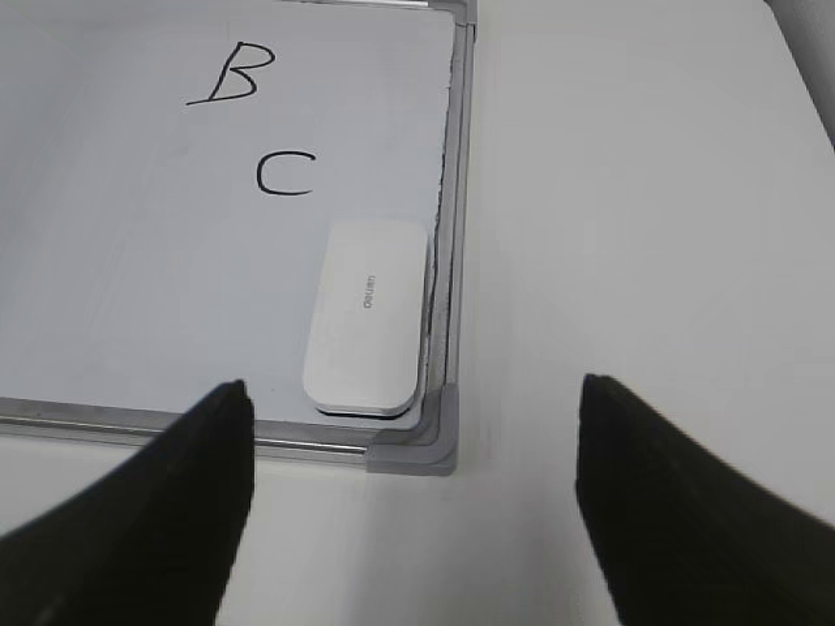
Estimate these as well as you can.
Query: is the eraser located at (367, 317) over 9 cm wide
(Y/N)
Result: N
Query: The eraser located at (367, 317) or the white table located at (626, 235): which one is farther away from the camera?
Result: The white table
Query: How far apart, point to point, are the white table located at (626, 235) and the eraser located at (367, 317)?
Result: About 19.4 cm
